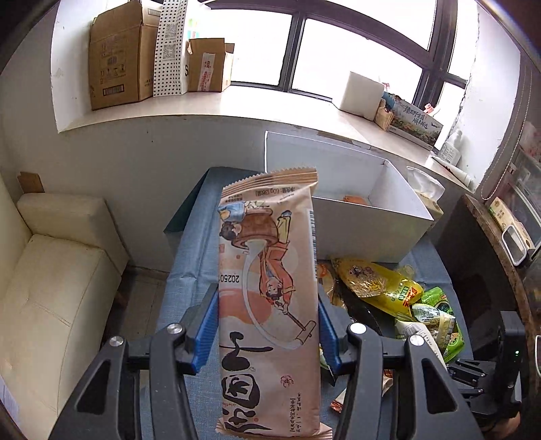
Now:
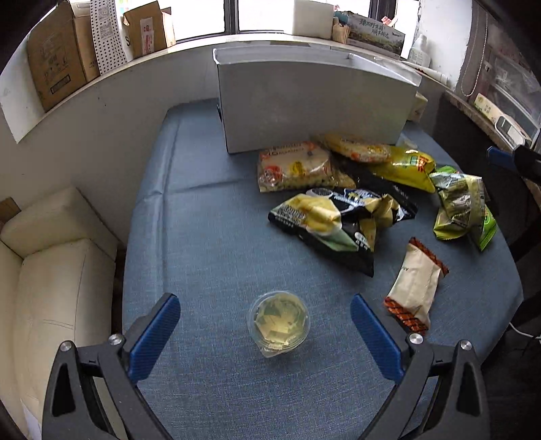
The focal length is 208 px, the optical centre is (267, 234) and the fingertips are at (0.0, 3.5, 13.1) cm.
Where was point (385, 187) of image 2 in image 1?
[368, 317]
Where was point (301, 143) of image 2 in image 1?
[317, 264]
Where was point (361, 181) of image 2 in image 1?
[353, 307]
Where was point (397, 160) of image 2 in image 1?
[390, 290]
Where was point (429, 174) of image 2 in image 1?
[413, 305]
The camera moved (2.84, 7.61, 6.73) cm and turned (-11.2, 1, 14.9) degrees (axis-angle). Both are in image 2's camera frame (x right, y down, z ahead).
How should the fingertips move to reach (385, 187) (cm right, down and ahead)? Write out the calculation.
In image 1: (368, 317)
Lens distortion: too large to triangulate
Depth by eye ≈ 18.3 cm
Right of the camera ≈ 12.1 cm
Down from the camera ≈ -4.8 cm
Offset = (right, down, depth) − fingertips = (12.1, -4.8, 18.3) − (0.0, 3.5, 13.1) = (12.1, -8.3, 5.2) cm
Between the fingers? no
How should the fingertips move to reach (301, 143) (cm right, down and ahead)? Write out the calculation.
In image 1: (317, 264)
Lens distortion: too large to triangulate
Depth by eye ≈ 23.4 cm
Right of the camera ≈ 4.2 cm
Down from the camera ≈ -11.1 cm
Offset = (right, down, depth) − fingertips = (4.2, -11.1, 23.4) − (0.0, 3.5, 13.1) = (4.2, -14.6, 10.3) cm
Between the fingers? no
